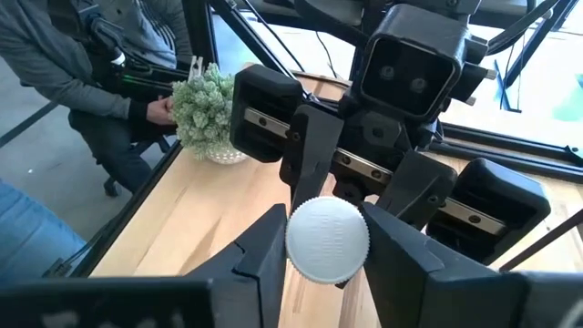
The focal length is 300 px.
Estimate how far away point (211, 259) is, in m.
0.07
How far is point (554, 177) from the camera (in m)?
0.52
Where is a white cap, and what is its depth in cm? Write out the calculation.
Position in the image: (326, 232)
Edges: (327, 197), (327, 282)
Apparent size = 282 - 197 = 85 px
Actual size ≈ 2.6 cm
Distance = focal length * actual size / apparent size = 300 * 2.6 / 85 = 9.2 cm
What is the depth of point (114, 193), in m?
1.39
